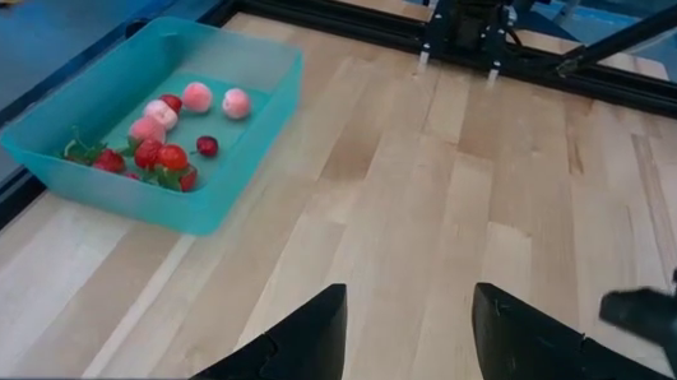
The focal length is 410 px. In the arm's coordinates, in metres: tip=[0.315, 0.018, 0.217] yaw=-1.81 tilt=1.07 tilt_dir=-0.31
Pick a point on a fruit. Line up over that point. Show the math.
Fruit: pixel (156, 133)
Going straight down, the gripper lands: below the image
Gap right in the image ~ -0.220 m
Gap up in the image ~ 0.309 m
Image right, in the arm's axes = (cos(yaw), sin(yaw)) = (cos(-1.81), sin(-1.81)) = (-0.237, -0.972)
Image up, in the arm's axes = (-sin(yaw), cos(yaw)) = (0.972, -0.237)
Move = gap right * image right + gap up * image up = -0.220 * (-0.237, -0.972) + 0.309 * (0.972, -0.237) = (0.352, 0.141) m
New position = tip + move = (0.315, 0.018) + (0.352, 0.141) = (0.667, 0.159) m
Length of the move = sqrt(0.352**2 + 0.141**2) = 0.379 m
Lined up already (within 0.02 m)? 0.379 >= 0.02, so no
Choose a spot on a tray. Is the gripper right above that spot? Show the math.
Tray: pixel (237, 153)
Going straight down, the gripper lands: below the image
Gap right in the image ~ -0.120 m
Gap up in the image ~ 0.253 m
Image right, in the arm's axes = (cos(yaw), sin(yaw)) = (cos(-1.81), sin(-1.81)) = (-0.237, -0.972)
Image up, in the arm's axes = (-sin(yaw), cos(yaw)) = (0.972, -0.237)
Move = gap right * image right + gap up * image up = -0.120 * (-0.237, -0.972) + 0.253 * (0.972, -0.237) = (0.274, 0.057) m
New position = tip + move = (0.315, 0.018) + (0.274, 0.057) = (0.589, 0.075) m
Length of the move = sqrt(0.274**2 + 0.057**2) = 0.280 m
Lined up (within 0.02 m)? 0.280 >= 0.02, so no
